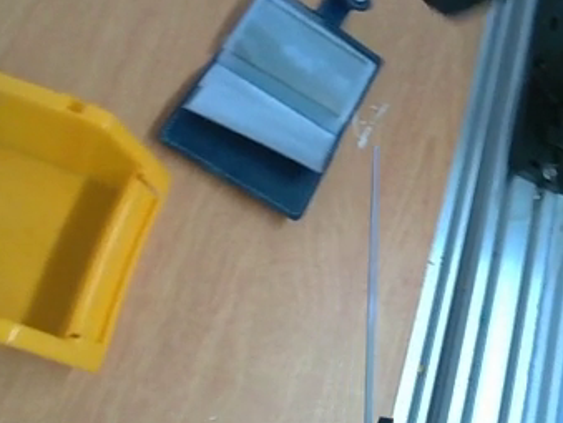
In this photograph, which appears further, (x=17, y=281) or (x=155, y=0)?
(x=155, y=0)

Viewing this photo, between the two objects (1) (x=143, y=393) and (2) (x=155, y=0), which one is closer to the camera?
(1) (x=143, y=393)

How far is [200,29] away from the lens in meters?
0.461

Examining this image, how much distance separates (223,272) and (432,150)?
0.190 m

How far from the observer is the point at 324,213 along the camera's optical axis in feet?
1.467

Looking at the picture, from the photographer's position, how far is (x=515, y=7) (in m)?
0.562

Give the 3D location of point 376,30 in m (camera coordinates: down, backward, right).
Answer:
(-0.141, -0.507, 0.075)

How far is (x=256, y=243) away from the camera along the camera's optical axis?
0.426 metres

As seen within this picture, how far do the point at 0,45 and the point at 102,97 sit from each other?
6.4cm

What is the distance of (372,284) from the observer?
1.429 ft

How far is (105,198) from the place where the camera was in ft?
1.320

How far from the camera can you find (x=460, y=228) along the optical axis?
0.478 meters

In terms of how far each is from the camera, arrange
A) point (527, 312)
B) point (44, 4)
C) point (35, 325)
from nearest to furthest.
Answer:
point (35, 325), point (44, 4), point (527, 312)

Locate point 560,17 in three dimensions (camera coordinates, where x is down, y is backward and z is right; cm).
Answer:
(-17.5, -56.1, 25.0)

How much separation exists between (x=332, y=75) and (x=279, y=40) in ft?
0.142

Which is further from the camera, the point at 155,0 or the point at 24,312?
the point at 155,0

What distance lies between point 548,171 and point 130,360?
34.7 cm

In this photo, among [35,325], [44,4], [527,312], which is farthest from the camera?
[527,312]

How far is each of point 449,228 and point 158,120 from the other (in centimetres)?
21.9

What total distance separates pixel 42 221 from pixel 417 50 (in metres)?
0.306

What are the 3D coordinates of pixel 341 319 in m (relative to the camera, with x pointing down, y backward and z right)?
(0.072, -0.428, 0.040)

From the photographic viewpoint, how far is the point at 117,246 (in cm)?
36.1

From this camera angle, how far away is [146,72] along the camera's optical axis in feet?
1.441
